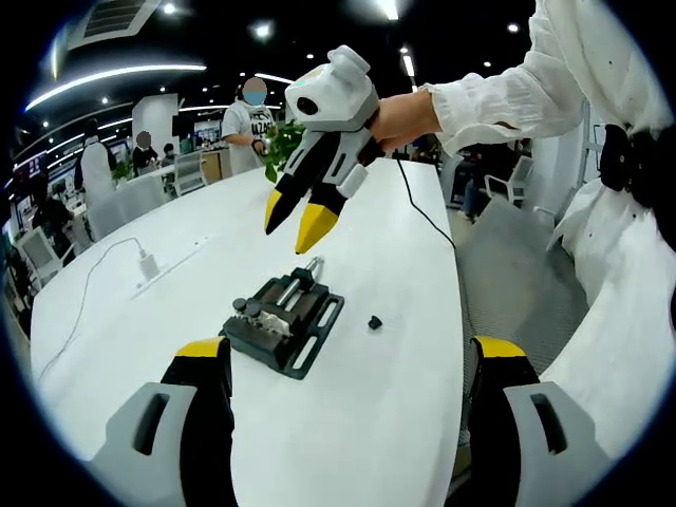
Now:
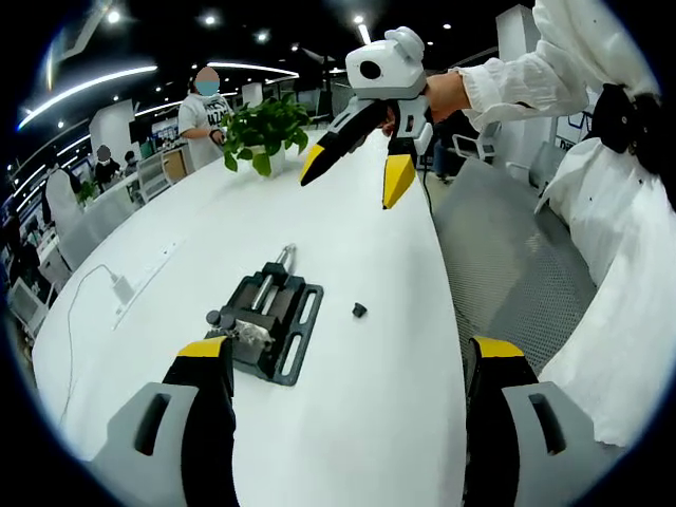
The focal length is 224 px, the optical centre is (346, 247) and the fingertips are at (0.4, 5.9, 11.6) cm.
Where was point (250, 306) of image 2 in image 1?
[275, 302]
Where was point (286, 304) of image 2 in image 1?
[309, 306]
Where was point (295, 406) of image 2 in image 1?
[301, 400]
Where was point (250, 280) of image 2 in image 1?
[277, 281]
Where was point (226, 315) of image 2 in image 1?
[252, 304]
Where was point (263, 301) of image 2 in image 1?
[288, 300]
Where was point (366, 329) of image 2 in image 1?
[379, 340]
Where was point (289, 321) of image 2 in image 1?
[308, 323]
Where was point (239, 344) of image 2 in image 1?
[258, 332]
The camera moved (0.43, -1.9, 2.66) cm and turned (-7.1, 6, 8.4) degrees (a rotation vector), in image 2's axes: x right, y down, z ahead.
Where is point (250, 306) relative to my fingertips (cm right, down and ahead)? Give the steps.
Match in image 1: (275, 302)
Lens distortion: too large to triangulate
Depth ~ 25.6 cm
Right of the camera ~ -12.1 cm
Down from the camera ~ 7.5 cm
From the fingertips = (right, down, depth) - fingertips = (-12.1, 7.5, 25.6) - (0.4, 5.9, 11.6) = (-12.5, 1.6, 14.0) cm
Between the fingers? no
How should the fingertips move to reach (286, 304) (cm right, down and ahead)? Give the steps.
Match in image 1: (309, 306)
Lens distortion: small
Without the rotation = (309, 306) rotated by (7.1, -6, -8.4) degrees = (293, 285)
Disparity in y = 285 - 304 = -19 px
Pixels from centre = 285 - 247 = 38 px
Depth = (focal length * move down - pixels from centre * move ahead) / disparity = (224 * (-1.9) - 38 * 2.66) / (-19) = (-425.6 - 101.08) / (-19) = -526.68 / (-19) = 27.7 cm
Right of the camera ~ -7.8 cm
Down from the camera ~ 7.5 cm
From the fingertips = (right, down, depth) - fingertips = (-7.8, 7.5, 27.7) - (0.4, 5.9, 11.6) = (-8.2, 1.6, 16.1) cm
Between the fingers? no
